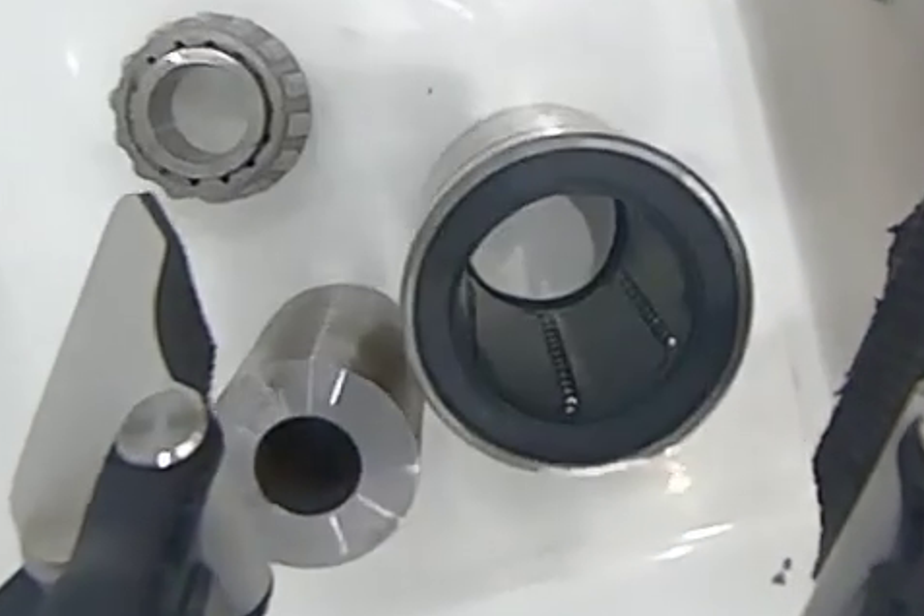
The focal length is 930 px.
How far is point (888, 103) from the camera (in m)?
0.155
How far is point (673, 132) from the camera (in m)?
0.198
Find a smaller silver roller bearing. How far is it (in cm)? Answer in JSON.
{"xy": [210, 107], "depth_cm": 18.4}
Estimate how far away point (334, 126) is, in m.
0.194
